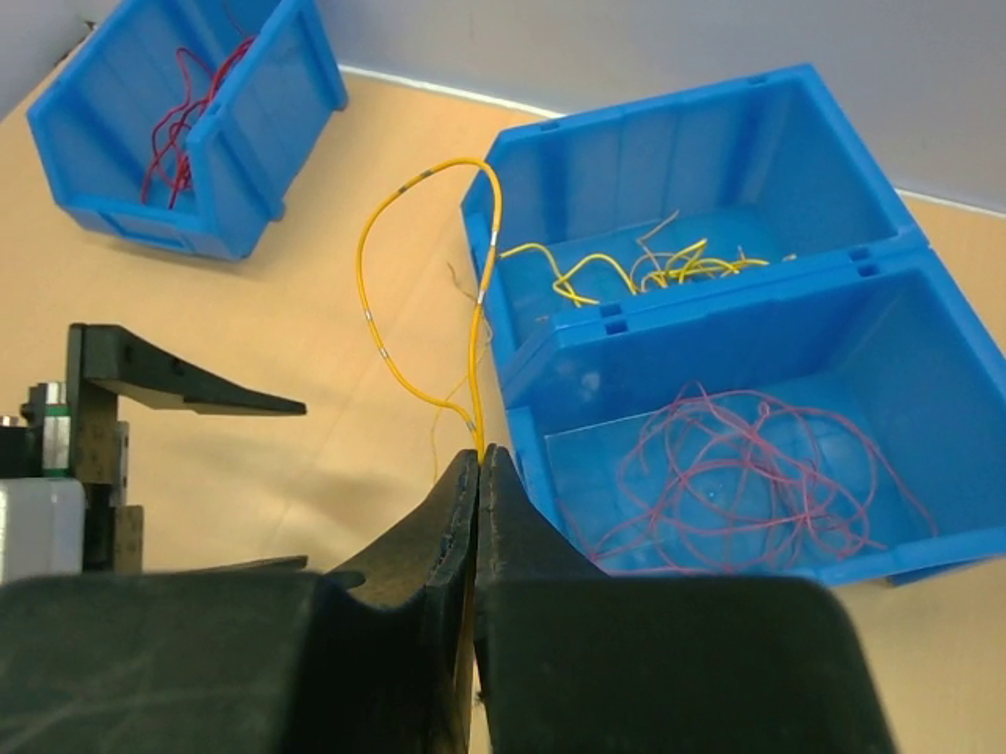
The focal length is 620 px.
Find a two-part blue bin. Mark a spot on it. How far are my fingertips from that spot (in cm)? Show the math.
Where the fingertips would meet: at (484, 461), depth ≈ 14.9 cm
Two-part blue bin: at (860, 330), depth ≈ 36.1 cm
Forward = object depth - fingertip depth = 36.1 - 14.9 = 21.2 cm
Right of the fingertips ≈ 21.3 cm
Down from the fingertips ≈ -4.9 cm
Straight-line distance = √(forward² + right² + down²) = √(21.2² + 21.3² + (-4.9)²) = 30.4 cm
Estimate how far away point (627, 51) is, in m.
0.475
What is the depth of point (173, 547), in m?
0.407
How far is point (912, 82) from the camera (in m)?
0.408
